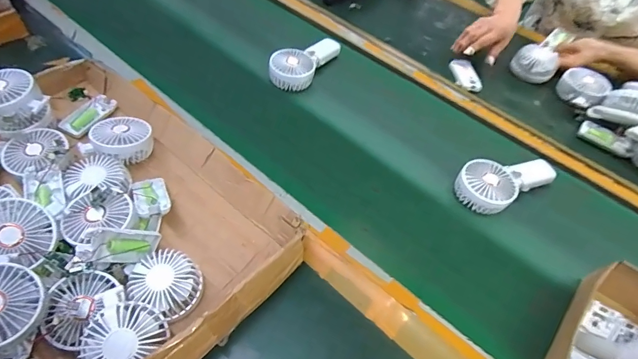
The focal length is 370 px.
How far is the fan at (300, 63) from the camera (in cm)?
75.8
